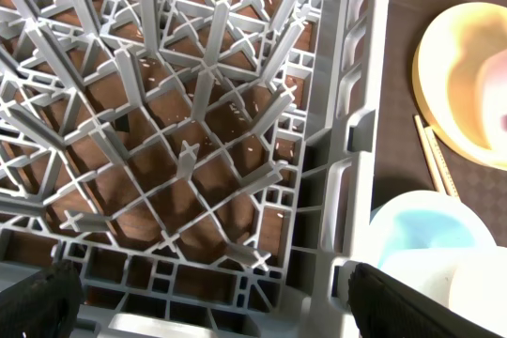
Query: State the lateral offset of the yellow plate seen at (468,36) with respect to the gripper tips. (Unit: centimetres)
Result: 26.8 centimeters right.
Query: gripper pushed 20 centimeters where it points... still short of the yellow plate? Write 1 for yes and 0 for no.
Result: 1
Query: if the hand moves 26 centimeters straight ahead, does it still fall short of the light blue bowl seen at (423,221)
Write 1 for yes and 0 for no.
Result: 0
Query: is the light blue bowl on the gripper's right side
Write 1 for yes and 0 for no.
Result: 1
